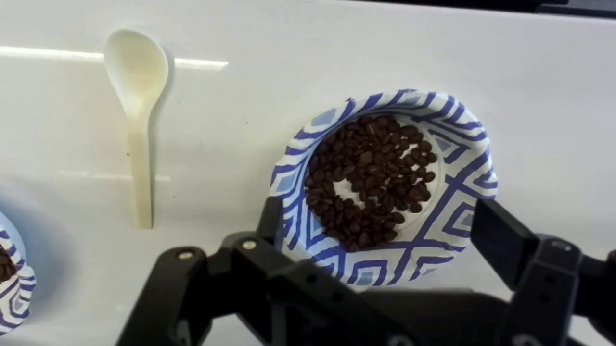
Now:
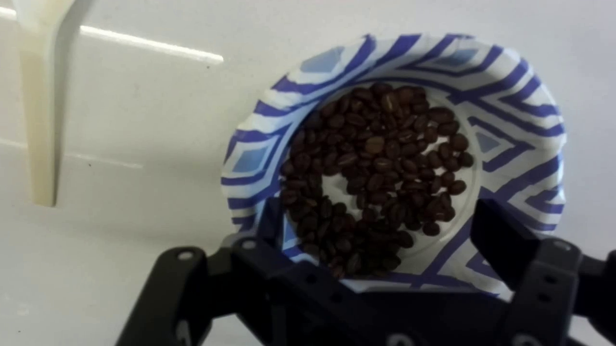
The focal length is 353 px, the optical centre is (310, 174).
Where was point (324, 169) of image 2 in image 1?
[334, 178]
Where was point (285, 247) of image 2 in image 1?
[314, 235]
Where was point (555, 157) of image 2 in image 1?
[484, 153]
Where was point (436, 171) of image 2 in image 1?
[412, 167]
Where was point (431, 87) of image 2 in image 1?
[398, 114]
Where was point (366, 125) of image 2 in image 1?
[358, 145]
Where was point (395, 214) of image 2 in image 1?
[387, 202]
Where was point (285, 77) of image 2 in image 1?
[301, 130]
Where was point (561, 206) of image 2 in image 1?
[495, 183]
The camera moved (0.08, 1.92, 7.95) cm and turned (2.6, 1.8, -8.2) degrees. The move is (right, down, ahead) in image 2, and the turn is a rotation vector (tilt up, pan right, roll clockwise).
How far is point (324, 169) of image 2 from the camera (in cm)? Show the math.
In image 1: (334, 178)
Lens distortion: small
With the camera's turn undone = (334, 178) rotated by (-2.6, -1.8, 8.2) degrees = (321, 197)
Disparity in y = 197 - 169 = 28 px
Pixels from centre = 197 - 174 = 23 px
Depth = (focal length * move down - pixels from centre * move ahead) / disparity = (353 * 1.92 - 23 * 7.95) / 28 = (677.76 - 182.85) / 28 = 494.91 / 28 = 17.7 cm
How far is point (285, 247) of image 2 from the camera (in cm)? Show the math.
In image 1: (314, 235)
Lens distortion: small
With the camera's turn undone = (314, 235) rotated by (-2.6, -1.8, 8.2) degrees = (293, 251)
Disparity in x = 293 - 285 = 8 px, too small to triangulate
Depth by eye ≈ 18.0 cm
